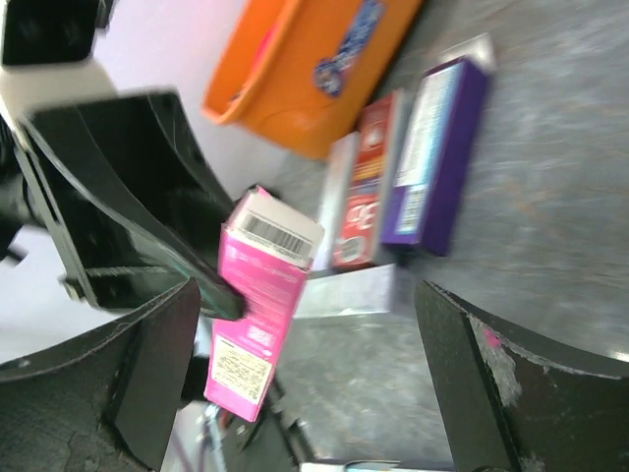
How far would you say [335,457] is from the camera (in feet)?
1.175

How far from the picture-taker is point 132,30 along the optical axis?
2.010 ft

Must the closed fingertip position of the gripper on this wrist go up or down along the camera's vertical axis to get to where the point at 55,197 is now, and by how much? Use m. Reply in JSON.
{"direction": "up", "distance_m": 0.039}

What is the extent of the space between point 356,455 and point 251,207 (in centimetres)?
28.2

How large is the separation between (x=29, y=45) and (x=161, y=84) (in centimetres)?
53.3

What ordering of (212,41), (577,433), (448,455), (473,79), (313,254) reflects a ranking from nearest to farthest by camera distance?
(577,433) < (313,254) < (448,455) < (473,79) < (212,41)

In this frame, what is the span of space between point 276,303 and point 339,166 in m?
0.309

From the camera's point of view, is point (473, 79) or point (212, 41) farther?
point (212, 41)

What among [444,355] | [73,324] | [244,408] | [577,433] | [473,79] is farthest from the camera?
[73,324]

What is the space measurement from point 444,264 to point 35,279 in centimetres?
69.1

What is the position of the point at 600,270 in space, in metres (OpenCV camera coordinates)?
(0.180, 0.021, 0.238)

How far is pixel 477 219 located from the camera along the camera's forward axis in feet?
1.065

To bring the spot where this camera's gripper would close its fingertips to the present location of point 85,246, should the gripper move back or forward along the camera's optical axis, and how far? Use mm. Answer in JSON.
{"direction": "forward", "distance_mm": 33}

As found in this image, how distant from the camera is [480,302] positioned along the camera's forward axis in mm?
296

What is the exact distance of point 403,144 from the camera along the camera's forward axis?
0.390 m

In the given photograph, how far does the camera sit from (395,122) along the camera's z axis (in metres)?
0.397

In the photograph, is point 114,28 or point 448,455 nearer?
point 448,455

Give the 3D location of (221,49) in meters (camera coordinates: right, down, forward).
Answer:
(-0.161, -0.330, 0.673)

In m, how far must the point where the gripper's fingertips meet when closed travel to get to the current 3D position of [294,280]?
0.010

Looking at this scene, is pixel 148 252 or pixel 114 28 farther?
pixel 114 28

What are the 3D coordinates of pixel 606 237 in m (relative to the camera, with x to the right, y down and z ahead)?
(0.187, 0.000, 0.241)

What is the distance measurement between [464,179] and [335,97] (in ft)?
0.676

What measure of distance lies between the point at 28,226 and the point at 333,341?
0.297 m

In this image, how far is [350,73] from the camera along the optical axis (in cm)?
46.8

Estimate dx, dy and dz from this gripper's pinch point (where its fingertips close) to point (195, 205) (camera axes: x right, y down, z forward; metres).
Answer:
(-0.063, -0.038, 0.062)

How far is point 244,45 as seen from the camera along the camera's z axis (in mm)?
641

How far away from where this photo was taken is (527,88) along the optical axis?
1.081 feet
